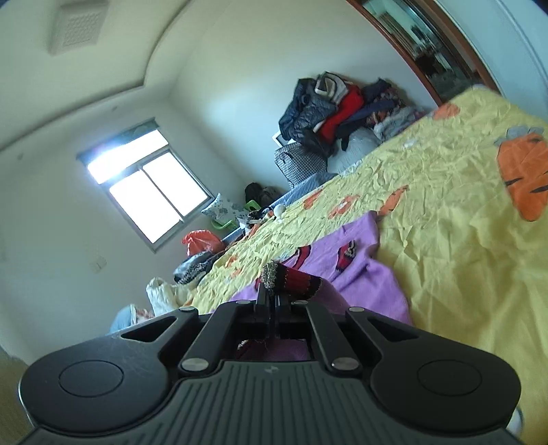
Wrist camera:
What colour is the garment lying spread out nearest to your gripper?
Purple
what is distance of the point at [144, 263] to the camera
240 cm.
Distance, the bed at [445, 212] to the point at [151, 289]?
119 cm.
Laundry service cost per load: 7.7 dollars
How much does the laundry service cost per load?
7.7 dollars
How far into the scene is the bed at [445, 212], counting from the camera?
28 cm.
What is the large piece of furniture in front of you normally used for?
Sleeping or resting
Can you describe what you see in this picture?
A tilted view of a bedroom shows a bed with a yellowish floral cover, a purple garment laid out on it, a pile of clothes further back, a bright window and a black gripper in the foreground.
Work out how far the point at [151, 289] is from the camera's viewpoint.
111 cm.
